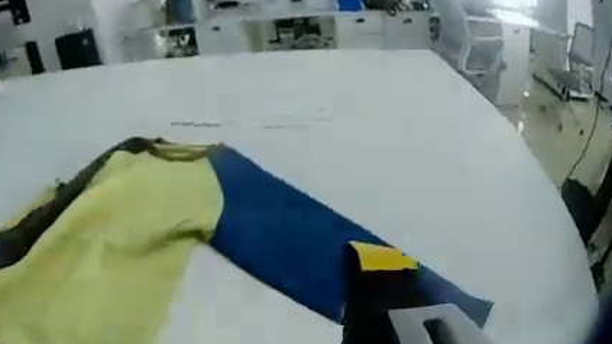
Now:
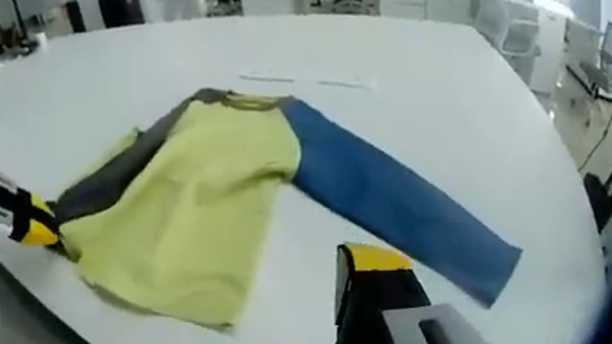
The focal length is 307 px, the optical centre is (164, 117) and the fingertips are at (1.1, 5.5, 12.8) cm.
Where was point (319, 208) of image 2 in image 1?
[237, 272]
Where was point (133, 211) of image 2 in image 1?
[37, 269]
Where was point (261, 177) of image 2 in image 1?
[175, 236]
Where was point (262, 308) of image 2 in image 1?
out of view
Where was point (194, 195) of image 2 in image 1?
[101, 255]
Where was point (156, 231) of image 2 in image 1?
[58, 292]
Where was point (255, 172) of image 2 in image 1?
[168, 231]
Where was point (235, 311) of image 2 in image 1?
out of view
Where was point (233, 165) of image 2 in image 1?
[146, 223]
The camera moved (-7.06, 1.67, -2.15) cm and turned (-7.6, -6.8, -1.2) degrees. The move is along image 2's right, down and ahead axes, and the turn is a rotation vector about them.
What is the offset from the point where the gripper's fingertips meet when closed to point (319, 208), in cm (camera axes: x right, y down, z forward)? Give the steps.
In image 1: (237, 272)
Lens distortion: too large to triangulate
Depth by eye ≈ 30.1 cm
Right of the camera ≈ 17.3 cm
Down from the camera ≈ 10.2 cm
Offset = (right, down, depth) - fingertips = (17.3, 10.2, 30.1) - (1.1, 5.5, 12.8) = (16.2, 4.7, 17.3) cm
Between the fingers? no
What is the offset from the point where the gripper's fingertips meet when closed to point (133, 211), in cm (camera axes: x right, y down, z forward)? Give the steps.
In image 1: (37, 269)
Lens distortion: too large to triangulate
Depth by eye ≈ 36.2 cm
Right of the camera ≈ -3.7 cm
Down from the camera ≈ 11.5 cm
Offset = (right, down, depth) - fingertips = (-3.7, 11.5, 36.2) - (1.1, 5.5, 12.8) = (-4.8, 6.0, 23.4) cm
Between the fingers? no
